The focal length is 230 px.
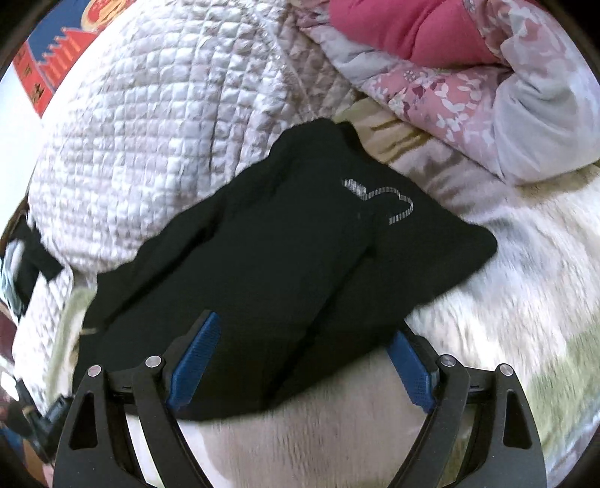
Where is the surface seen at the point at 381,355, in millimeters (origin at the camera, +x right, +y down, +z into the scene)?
(43, 54, 106)

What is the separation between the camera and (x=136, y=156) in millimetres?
356

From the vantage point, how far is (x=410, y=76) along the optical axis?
193mm

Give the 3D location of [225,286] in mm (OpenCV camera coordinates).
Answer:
(-57, 28, 174)

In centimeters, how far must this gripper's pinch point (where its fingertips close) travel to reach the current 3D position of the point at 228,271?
8.3

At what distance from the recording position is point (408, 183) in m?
0.15

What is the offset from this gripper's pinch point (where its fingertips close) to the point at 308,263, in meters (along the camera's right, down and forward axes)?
(0.005, -0.029, 0.010)

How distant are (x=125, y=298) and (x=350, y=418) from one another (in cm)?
34.4

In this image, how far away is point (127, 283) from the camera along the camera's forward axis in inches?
12.23

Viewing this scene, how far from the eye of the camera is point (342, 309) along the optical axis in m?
0.11

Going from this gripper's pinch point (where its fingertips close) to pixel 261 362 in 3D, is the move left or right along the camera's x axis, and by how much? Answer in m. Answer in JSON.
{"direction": "left", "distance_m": 0.021}

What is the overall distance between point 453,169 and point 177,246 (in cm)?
31.0

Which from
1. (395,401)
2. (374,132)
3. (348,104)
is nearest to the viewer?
(395,401)

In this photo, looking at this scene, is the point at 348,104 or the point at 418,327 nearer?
the point at 418,327

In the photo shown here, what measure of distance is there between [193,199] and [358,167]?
1.140ft

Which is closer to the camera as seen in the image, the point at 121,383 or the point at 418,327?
the point at 121,383

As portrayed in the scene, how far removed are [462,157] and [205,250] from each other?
27.3cm

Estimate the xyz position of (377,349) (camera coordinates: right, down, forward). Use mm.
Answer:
(41, 51, 108)

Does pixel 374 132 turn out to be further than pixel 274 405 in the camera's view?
Yes

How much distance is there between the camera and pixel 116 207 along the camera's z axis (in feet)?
1.27

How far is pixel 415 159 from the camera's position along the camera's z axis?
184 millimetres

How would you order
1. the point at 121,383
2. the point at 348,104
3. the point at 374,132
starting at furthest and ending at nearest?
the point at 348,104
the point at 374,132
the point at 121,383

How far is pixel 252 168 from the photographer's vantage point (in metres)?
0.25

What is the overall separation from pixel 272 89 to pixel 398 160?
0.26 meters

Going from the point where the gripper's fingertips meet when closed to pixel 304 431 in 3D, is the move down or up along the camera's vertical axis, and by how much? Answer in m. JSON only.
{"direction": "down", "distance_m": 0.060}

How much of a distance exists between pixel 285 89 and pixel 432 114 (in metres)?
0.26

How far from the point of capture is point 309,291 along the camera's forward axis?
0.13m
